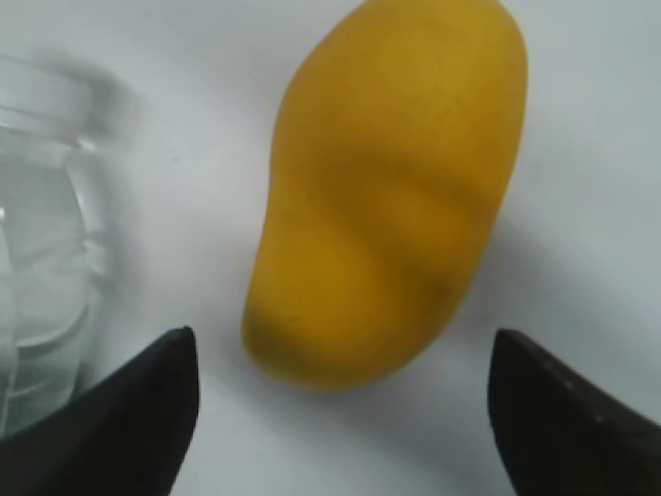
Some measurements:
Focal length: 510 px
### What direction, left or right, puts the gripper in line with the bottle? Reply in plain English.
Left, judging by the image.

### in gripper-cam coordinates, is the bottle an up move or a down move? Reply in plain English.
I'd say up.

